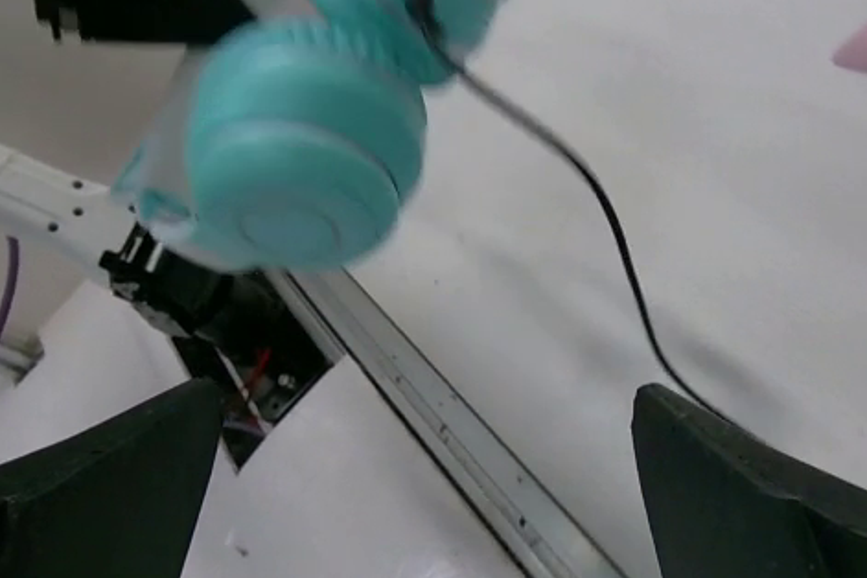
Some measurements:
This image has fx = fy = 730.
Q1. How far in front of the end effector tip, along its axis, is the cups at (306, 142)? Reply in plain English.
A1. The fingertips would come level with the cups at (306, 142) after a forward move of 92 mm.

Q2. I need to line up with the cups at (306, 142). How far sideways? Reply in plain English.
A2. The sideways correction needed to align the end effector with the cups at (306, 142) is 37 mm to the left.

